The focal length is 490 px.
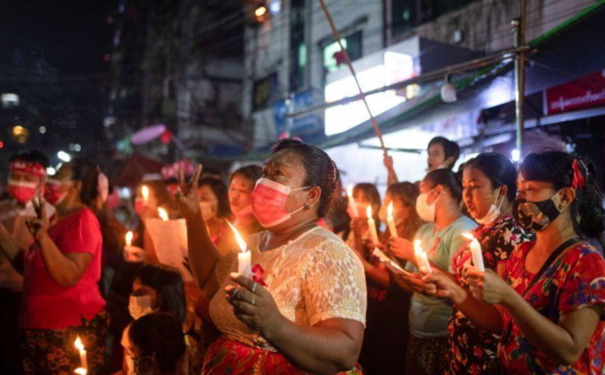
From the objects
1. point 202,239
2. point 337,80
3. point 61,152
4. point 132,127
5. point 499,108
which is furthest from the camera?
point 132,127

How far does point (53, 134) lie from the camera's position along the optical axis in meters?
6.76

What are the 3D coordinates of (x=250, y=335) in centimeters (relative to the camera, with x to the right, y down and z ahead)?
(-24, 69, 226)

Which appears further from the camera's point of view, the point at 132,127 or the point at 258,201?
the point at 132,127

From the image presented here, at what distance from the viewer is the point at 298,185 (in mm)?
2467

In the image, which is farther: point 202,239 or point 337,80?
point 337,80

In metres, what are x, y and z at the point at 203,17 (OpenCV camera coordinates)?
(-5.63, -9.70, 27.78)

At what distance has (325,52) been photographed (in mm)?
17750

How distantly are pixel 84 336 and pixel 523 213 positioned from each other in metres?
3.64

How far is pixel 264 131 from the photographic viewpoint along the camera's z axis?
72.5 feet

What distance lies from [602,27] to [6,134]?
932cm

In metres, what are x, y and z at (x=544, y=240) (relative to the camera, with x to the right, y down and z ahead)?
(1.29, 0.28, 2.60)

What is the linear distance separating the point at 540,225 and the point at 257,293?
1676 millimetres

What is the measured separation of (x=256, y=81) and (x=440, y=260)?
1975 centimetres

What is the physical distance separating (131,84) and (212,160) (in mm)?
21354

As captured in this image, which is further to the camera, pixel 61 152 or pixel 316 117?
pixel 316 117

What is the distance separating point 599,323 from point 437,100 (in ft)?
16.4

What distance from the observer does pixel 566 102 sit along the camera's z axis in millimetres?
8008

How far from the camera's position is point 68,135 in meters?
6.77

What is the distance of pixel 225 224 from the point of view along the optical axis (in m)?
4.84

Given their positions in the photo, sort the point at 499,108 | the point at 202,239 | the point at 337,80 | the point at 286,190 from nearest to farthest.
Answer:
the point at 286,190, the point at 202,239, the point at 499,108, the point at 337,80

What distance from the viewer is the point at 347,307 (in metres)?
2.04

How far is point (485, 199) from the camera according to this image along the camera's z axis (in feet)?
11.7
